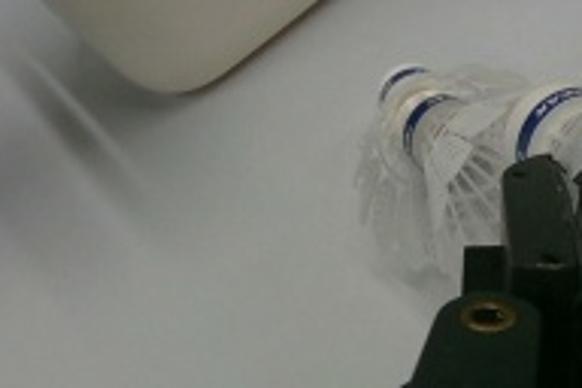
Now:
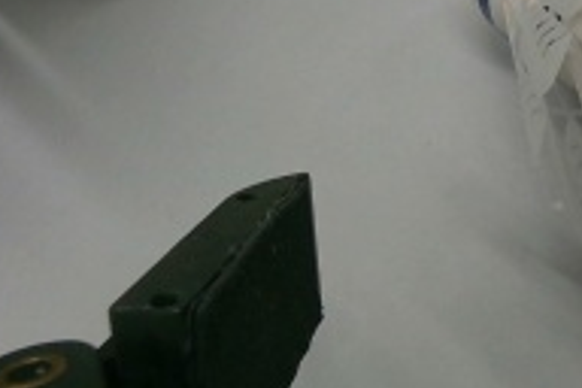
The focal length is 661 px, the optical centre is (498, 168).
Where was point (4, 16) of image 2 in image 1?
[103, 128]
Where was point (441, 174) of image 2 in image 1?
[353, 223]
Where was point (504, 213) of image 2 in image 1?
[385, 246]
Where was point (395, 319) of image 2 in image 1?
[310, 311]
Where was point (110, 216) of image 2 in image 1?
[153, 254]
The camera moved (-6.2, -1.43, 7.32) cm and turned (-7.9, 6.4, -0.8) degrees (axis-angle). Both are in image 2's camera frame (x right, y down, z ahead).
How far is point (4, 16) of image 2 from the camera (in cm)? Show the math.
Same point in image 1: (103, 128)
Lens distortion: too large to triangulate
Estimated depth ≈ 20.8 cm
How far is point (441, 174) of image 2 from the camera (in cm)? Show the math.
Same point in image 1: (353, 223)
Lens distortion: small
With the camera's turn undone = (353, 223) rotated by (7.9, -6.4, 0.8) degrees = (273, 129)
Parallax in x = 273 - 441 = -168 px
Pixels from centre = 273 - 498 = -225 px
Depth = (focal length · move right - pixels from centre · move ahead) / parallax = (661 · (-6.2) - (-225) · 7.32) / (-168) = (-4098.2 - (-1647)) / (-168) = -2451.2 / (-168) = 14.6 cm
